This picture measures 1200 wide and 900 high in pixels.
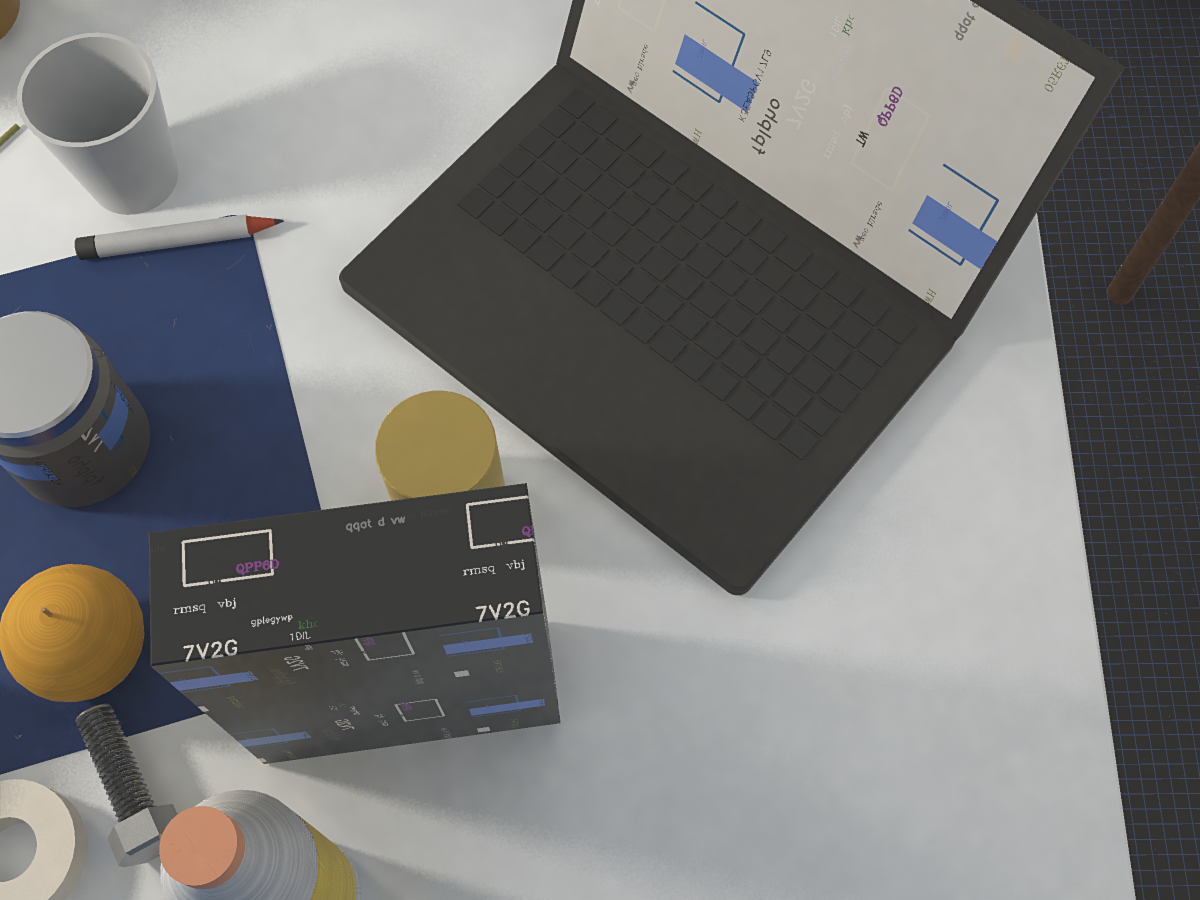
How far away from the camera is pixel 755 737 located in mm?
773

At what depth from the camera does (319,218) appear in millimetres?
901

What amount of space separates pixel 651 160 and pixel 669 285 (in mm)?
89

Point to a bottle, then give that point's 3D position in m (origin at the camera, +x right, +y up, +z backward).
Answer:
(251, 853), at (-0.140, -0.162, -0.586)

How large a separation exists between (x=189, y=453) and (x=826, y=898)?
42.9cm

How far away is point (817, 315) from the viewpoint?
856 millimetres

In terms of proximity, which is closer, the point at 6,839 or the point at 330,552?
the point at 330,552

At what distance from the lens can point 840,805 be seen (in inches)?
29.86

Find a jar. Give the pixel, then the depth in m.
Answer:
(65, 413), 0.743 m

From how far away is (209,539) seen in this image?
60.1cm

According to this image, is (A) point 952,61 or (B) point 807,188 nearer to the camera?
(A) point 952,61

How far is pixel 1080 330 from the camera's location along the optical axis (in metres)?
1.54

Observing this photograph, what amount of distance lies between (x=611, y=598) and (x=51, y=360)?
32.1 centimetres

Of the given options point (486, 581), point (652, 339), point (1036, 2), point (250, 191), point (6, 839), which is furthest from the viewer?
point (1036, 2)

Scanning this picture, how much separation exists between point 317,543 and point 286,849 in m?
0.13

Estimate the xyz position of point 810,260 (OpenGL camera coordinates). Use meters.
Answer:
(0.126, 0.113, -0.872)

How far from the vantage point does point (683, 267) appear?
34.25 inches

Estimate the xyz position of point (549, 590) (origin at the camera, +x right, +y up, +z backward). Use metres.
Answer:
(-0.028, -0.078, -0.806)

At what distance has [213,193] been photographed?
35.78 inches
